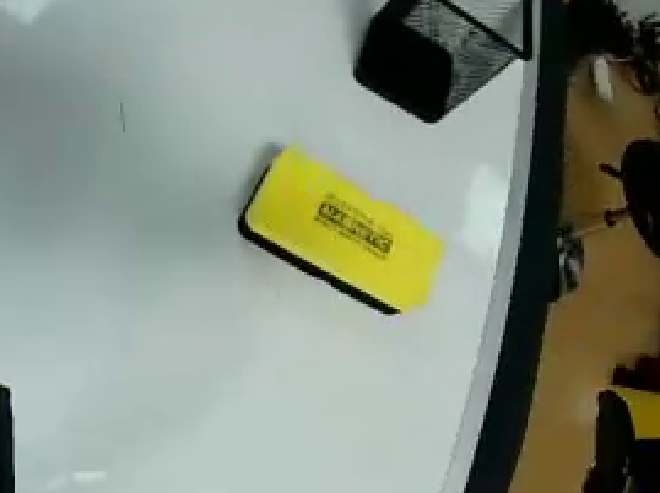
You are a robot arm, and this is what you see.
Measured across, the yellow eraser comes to 5.3 cm.
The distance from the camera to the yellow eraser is 27.2 cm.
